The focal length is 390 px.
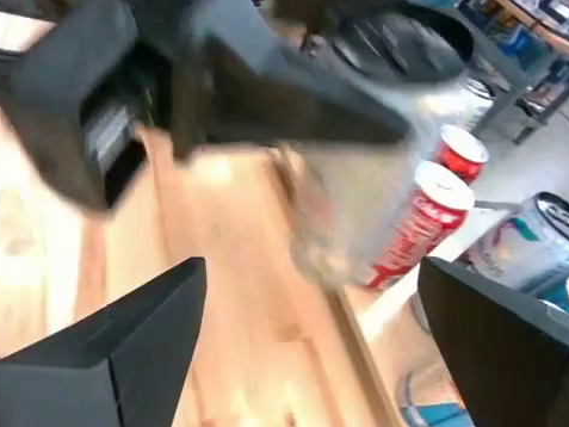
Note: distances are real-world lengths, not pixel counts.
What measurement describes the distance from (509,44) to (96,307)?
379.3cm

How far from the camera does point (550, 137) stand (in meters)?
3.760

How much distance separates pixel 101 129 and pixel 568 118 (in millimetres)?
5522

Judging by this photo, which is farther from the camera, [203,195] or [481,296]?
[203,195]

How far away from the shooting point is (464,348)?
8.5cm

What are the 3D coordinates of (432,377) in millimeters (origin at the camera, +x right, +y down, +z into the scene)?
(108, 120, 283)

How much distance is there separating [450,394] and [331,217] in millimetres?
174

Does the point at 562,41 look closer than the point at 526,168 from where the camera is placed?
Yes

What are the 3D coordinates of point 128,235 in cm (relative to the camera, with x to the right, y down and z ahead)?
(-14.8, 2.1, 36.6)

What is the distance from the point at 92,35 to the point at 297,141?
69 millimetres

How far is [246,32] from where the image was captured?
10.3cm

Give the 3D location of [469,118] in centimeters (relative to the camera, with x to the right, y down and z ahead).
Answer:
(19.7, -10.1, 41.1)

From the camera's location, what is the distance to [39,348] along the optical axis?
6.1 cm

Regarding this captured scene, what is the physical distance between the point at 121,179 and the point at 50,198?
29.8cm

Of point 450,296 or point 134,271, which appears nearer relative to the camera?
point 450,296

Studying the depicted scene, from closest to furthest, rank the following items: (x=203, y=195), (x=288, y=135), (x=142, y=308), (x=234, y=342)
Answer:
(x=142, y=308), (x=288, y=135), (x=234, y=342), (x=203, y=195)

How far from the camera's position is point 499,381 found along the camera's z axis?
0.245 feet

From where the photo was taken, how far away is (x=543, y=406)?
6.4 cm

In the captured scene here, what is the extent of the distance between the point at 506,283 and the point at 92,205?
306mm

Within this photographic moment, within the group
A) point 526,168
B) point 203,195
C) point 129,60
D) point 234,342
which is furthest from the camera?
point 526,168

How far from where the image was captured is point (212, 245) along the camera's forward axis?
39.8 centimetres

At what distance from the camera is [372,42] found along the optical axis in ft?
0.410

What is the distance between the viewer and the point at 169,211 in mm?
403
